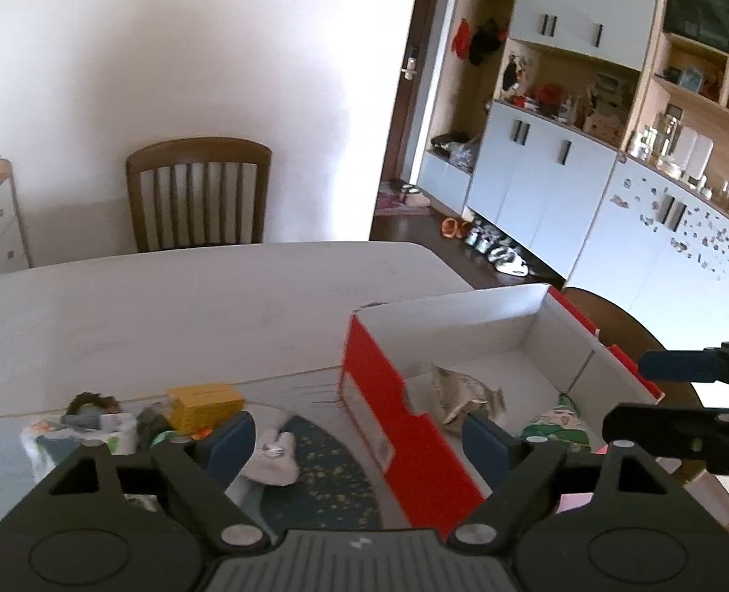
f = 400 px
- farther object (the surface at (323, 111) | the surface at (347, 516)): The surface at (323, 111)
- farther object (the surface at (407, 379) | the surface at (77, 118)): The surface at (77, 118)
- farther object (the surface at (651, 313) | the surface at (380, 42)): The surface at (651, 313)
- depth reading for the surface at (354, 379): 37 centimeters
